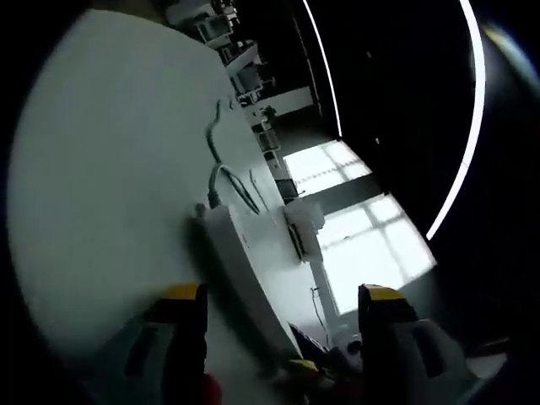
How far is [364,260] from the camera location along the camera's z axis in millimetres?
2474

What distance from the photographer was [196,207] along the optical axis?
0.169m

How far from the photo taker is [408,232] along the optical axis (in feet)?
8.019

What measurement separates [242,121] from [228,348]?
793 mm

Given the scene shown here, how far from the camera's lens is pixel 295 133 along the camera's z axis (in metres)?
5.412

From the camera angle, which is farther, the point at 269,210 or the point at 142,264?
the point at 269,210

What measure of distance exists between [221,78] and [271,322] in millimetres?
740

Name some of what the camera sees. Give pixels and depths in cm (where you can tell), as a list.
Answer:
- table [101,169]
- power strip [245,274]: 14.4 cm

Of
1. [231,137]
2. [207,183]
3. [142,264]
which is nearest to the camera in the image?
[142,264]

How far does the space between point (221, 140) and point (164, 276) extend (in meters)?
0.300

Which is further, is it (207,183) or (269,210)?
(269,210)

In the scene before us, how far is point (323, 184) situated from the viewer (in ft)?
12.546

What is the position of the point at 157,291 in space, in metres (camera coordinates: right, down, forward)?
(-0.076, 0.054, 0.080)

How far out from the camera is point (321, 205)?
3393 mm

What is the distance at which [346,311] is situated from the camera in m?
2.062

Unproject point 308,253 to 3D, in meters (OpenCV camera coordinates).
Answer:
(0.191, 0.341, 1.177)

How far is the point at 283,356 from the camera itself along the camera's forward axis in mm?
157

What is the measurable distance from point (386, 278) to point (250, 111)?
3.487m
